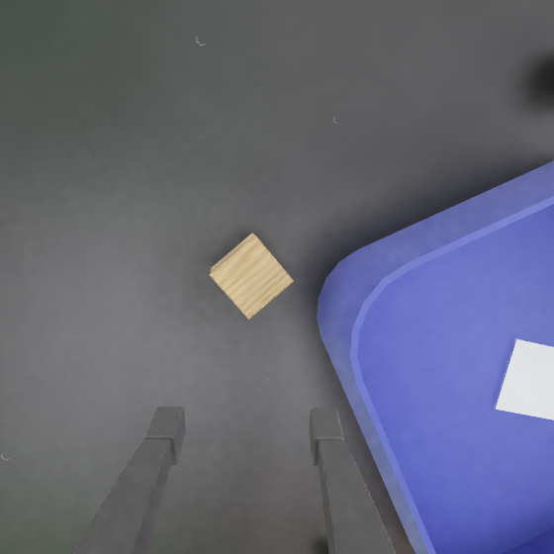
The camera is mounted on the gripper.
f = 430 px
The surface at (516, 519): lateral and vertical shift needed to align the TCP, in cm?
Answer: right by 20.7, down by 19.6
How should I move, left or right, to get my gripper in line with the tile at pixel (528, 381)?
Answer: right
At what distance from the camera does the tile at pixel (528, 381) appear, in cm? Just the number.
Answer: 33.0
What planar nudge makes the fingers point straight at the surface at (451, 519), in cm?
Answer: right by 15.1, down by 18.9
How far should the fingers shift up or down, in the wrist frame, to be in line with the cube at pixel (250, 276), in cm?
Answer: up by 2.0
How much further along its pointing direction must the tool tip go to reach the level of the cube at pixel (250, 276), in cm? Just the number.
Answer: 10.7
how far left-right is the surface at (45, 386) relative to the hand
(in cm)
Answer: left by 14.5
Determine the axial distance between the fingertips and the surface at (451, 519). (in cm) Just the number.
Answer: 11.3
